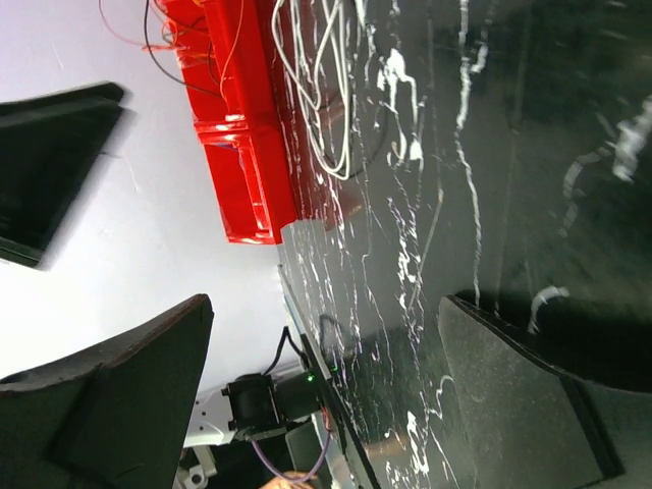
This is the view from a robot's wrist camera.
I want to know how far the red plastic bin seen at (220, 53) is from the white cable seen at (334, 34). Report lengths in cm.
Close to 19.2 cm.
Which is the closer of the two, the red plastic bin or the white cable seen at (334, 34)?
Pretty sure it's the white cable.
